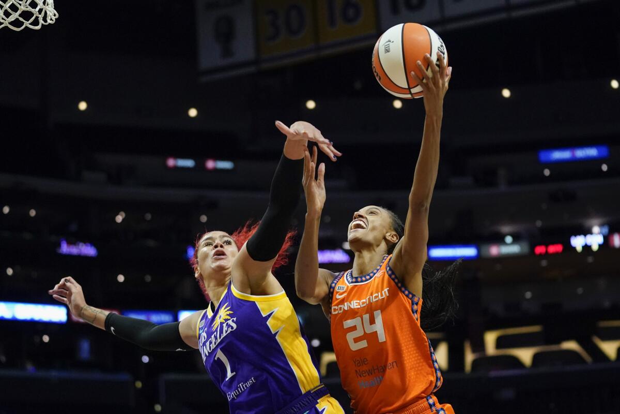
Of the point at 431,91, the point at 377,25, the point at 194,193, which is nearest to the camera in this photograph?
the point at 431,91

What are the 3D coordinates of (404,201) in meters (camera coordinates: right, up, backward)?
(3.06, 0.19, -24.84)

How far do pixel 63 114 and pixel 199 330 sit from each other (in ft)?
70.9

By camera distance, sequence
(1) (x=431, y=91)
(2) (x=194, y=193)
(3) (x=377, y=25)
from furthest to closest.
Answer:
(2) (x=194, y=193) → (3) (x=377, y=25) → (1) (x=431, y=91)

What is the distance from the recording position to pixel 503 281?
2853 centimetres

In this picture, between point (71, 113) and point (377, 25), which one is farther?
point (71, 113)

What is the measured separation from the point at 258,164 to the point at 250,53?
12781 mm

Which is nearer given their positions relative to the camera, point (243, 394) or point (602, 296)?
point (243, 394)

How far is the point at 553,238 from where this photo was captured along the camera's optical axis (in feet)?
82.4

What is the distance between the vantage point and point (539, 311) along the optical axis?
80.1 ft

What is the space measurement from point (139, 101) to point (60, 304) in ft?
25.0

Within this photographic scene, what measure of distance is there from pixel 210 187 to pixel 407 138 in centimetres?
707

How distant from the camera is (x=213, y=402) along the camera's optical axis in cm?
1903

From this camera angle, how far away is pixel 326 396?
4012mm

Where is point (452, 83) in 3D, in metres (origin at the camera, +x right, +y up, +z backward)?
(5.10, 4.42, -27.61)

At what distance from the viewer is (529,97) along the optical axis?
88.4ft

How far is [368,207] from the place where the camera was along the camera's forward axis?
4.73 meters

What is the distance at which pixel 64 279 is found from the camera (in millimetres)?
5117

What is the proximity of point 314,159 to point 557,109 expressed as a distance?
24552mm

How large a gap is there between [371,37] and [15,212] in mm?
15653

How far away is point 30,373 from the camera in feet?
56.9

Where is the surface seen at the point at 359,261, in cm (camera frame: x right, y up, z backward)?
(30, -33, -464)

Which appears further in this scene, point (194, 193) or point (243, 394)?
point (194, 193)
